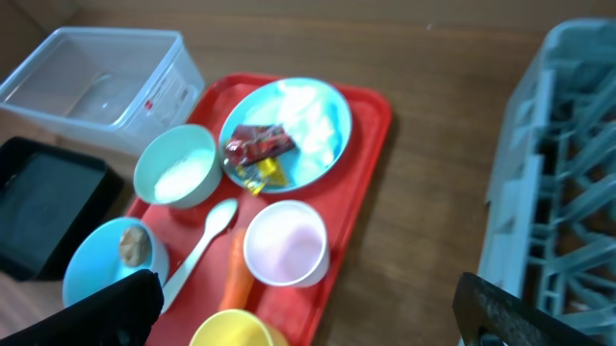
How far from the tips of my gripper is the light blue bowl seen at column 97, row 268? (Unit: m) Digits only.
0.404
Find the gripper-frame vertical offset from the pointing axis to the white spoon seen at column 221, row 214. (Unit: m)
0.142 down
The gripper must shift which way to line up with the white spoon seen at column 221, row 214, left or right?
left
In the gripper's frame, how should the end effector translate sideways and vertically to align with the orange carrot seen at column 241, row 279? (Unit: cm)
6.8 to the left, 16.8 down
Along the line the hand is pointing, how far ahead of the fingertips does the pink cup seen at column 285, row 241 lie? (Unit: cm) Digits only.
21.4
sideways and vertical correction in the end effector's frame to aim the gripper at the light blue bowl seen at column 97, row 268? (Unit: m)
0.263 to the left, 0.202 down
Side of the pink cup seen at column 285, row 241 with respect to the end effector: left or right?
left
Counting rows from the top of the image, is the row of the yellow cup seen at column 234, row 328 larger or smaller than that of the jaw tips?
larger
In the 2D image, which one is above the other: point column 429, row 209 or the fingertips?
point column 429, row 209
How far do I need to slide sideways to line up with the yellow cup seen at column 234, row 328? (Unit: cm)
6.3 to the left
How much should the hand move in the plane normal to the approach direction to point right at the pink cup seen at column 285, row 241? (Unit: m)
0.023 to the left, 0.144 down
